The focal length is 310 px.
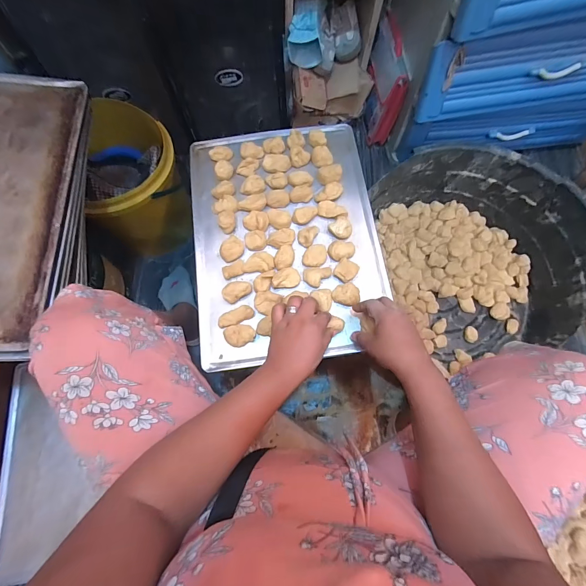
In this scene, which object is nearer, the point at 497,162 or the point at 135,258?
the point at 497,162

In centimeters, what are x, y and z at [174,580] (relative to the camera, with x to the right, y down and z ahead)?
(-8.3, 20.1, 21.6)

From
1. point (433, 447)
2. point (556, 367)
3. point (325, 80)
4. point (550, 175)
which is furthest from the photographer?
point (325, 80)

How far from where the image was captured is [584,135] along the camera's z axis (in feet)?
3.117

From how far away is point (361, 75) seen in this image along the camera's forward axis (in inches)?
35.04

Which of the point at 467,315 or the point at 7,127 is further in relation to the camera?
the point at 467,315

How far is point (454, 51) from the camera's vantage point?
65.6cm

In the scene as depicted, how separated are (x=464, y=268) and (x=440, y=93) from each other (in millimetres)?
446

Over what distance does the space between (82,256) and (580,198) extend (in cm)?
108.1

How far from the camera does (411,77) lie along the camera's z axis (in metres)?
0.787

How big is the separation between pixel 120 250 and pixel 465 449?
91.4cm

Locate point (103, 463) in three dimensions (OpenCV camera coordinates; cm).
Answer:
(-22.2, 20.0, 36.3)

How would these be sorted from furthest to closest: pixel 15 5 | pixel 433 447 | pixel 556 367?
1. pixel 15 5
2. pixel 556 367
3. pixel 433 447

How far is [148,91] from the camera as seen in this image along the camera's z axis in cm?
79.2

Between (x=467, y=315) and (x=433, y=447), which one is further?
(x=467, y=315)

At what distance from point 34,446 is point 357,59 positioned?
1284 millimetres

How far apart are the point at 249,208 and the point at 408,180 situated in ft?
1.643

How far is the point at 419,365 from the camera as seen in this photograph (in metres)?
0.389

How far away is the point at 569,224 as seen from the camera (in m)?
0.788

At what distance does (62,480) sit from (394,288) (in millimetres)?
941

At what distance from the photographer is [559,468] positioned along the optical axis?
0.353m

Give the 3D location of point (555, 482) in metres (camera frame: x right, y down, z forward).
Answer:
(0.297, 0.214, 0.351)

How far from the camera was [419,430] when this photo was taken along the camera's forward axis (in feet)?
1.210
